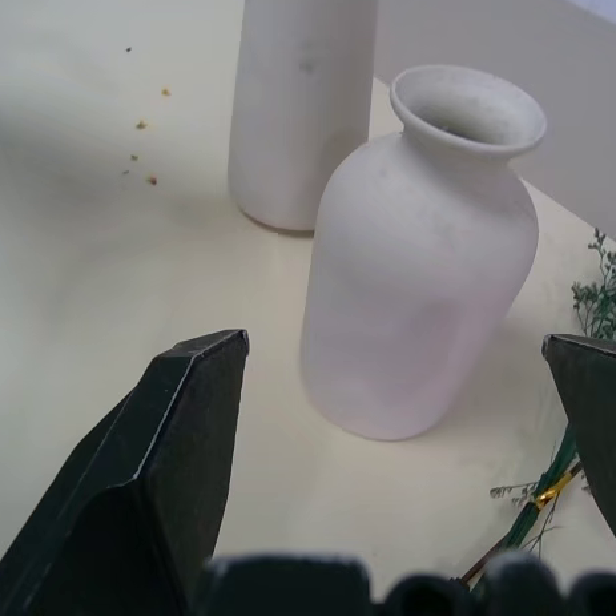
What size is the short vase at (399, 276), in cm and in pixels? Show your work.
Physical size ≈ 15.6 cm
Opposite edges: (319, 411), (513, 86)
Size in the image = √((513 − 319)² + (411 − 86)²) = 378 px
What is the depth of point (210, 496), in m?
0.077
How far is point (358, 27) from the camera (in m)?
0.249
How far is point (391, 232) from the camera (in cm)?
16.9
